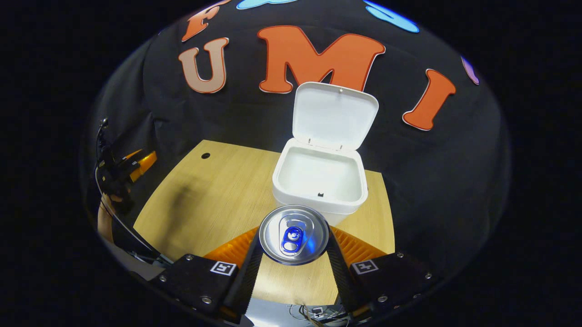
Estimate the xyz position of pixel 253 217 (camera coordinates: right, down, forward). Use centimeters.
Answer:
(-13.4, 19.7, 47.1)

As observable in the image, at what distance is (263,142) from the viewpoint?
0.679 m

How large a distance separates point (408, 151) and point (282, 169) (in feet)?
1.860

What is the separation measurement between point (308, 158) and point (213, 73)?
0.490 metres

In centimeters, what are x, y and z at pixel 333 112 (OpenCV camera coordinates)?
(9.2, -13.9, 29.6)

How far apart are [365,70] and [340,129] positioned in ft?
0.739

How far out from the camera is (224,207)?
48.8cm

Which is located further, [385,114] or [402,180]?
[402,180]

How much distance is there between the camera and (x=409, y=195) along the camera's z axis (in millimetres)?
589

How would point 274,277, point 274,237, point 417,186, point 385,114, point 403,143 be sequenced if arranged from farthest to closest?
point 417,186, point 403,143, point 385,114, point 274,277, point 274,237

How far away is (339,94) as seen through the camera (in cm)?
25.6

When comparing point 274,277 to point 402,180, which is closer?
point 274,277

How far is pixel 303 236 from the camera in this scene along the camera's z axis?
0.376 feet

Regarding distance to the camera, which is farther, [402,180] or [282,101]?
[402,180]

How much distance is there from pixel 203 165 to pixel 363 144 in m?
0.738

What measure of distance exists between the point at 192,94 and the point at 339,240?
0.735m

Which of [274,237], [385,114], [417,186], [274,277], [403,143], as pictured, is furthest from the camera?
[417,186]

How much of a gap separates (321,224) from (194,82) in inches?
26.79

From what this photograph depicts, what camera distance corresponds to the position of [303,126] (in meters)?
0.346

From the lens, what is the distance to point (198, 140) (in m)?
0.696

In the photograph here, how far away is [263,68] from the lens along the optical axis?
344 mm

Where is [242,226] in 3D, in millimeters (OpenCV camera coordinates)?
(-167, 228, 438)

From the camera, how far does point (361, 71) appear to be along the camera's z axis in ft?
0.947
